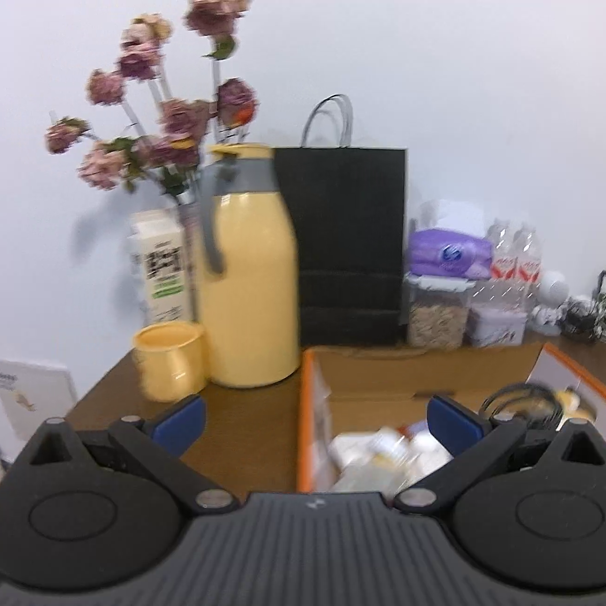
Suppose the matching yellow ceramic mug gets nudged to the right in the picture; would it end up more centred?
Options: yes | no
yes
If objects were handed over in order from the top of the image to the bottom, which of the matching yellow ceramic mug or the yellow thermos jug would be handed over last?
Options: the yellow thermos jug | the matching yellow ceramic mug
the matching yellow ceramic mug
If this photo were rotated 180 degrees, would the matching yellow ceramic mug end up right of centre?
Options: no | yes
yes
